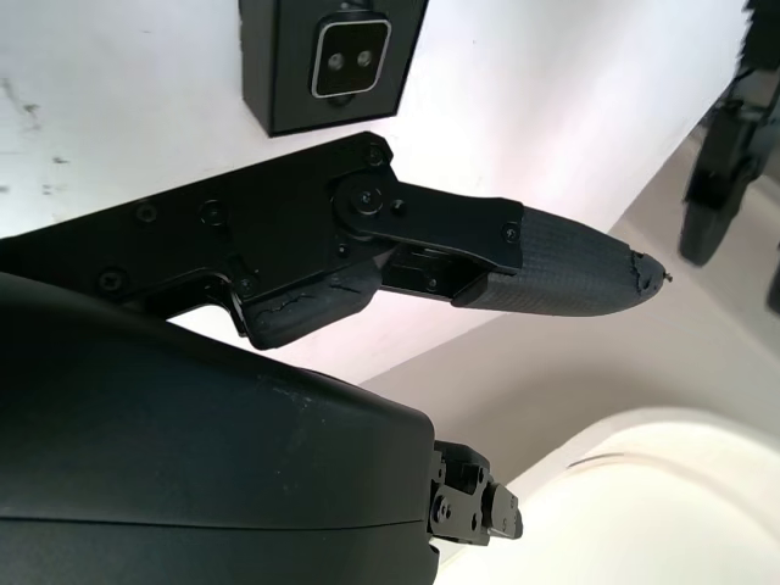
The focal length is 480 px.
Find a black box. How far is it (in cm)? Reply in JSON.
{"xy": [326, 61], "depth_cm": 24.1}
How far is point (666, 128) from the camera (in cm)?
65.4
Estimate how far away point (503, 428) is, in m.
1.118
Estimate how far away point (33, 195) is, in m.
0.252
